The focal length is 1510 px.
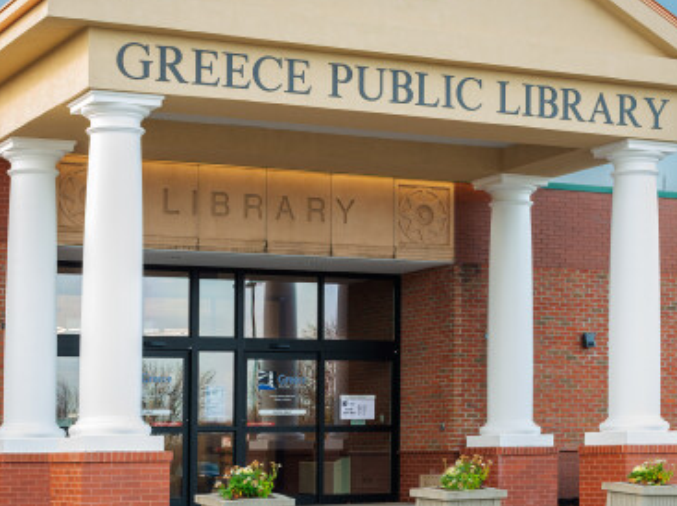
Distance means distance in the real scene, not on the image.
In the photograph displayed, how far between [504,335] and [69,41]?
8329 millimetres

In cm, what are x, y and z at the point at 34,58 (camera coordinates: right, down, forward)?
(-354, -226, 1766)

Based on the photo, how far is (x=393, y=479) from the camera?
23975 mm

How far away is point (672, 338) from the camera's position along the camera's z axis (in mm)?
24571

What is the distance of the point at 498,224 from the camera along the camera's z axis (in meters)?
22.0

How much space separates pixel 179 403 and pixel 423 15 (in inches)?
306

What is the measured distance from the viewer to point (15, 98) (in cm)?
1856

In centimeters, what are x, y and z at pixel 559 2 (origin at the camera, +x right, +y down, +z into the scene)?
(272, -307, 1843)

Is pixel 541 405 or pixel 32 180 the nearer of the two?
pixel 32 180

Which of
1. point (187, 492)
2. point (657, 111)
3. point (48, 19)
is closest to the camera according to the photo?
point (48, 19)

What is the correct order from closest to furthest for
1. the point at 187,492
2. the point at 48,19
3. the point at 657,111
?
the point at 48,19 → the point at 657,111 → the point at 187,492

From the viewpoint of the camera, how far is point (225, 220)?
21.5 meters

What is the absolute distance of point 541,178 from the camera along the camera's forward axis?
22.1 meters

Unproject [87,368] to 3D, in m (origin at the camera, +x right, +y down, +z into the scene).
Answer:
(-2.68, 1.23, 16.29)

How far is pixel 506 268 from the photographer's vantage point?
21.9m

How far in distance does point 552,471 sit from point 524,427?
2.52 ft

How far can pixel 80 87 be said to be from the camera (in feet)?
52.9

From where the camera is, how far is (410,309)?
24.0 meters

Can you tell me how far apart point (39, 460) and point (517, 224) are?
7.59 m

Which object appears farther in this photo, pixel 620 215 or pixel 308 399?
pixel 308 399

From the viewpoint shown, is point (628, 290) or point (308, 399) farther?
point (308, 399)

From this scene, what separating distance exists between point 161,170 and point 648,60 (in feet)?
22.7

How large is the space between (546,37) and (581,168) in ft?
11.5
